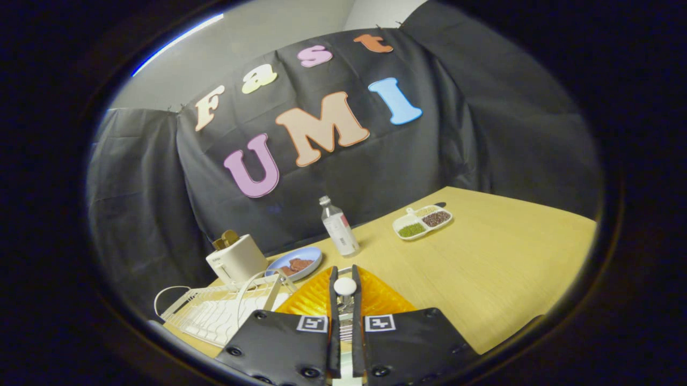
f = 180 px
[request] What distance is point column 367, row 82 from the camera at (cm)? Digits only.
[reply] 65.6
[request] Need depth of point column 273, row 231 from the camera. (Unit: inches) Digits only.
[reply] 32.2
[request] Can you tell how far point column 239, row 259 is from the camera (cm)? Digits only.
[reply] 41.7
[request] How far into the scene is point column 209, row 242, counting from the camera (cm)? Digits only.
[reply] 74.0
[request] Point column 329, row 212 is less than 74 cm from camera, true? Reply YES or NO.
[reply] YES.
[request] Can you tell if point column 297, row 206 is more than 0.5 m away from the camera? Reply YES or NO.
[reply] YES.
